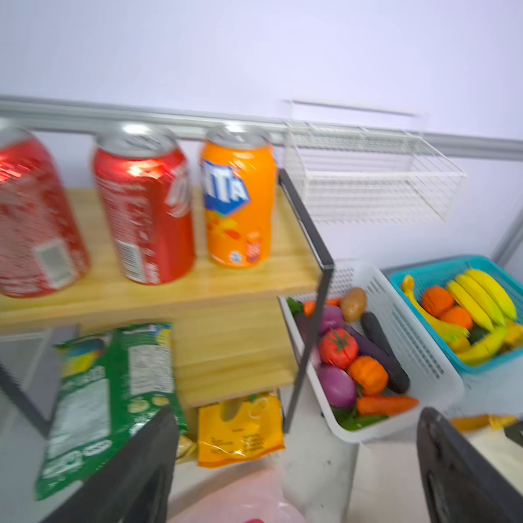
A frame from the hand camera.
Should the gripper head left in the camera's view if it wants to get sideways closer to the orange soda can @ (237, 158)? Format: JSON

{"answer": "yes"}

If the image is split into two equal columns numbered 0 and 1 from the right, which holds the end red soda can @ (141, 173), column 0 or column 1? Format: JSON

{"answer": "column 1"}

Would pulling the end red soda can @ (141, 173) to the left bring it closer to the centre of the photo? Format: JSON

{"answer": "no"}

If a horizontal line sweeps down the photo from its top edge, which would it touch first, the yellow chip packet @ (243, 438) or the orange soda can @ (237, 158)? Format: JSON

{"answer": "the orange soda can"}

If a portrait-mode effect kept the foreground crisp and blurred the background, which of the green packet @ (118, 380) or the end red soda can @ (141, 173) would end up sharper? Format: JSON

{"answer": "the end red soda can"}

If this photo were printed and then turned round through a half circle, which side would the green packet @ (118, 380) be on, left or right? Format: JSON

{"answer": "right"}

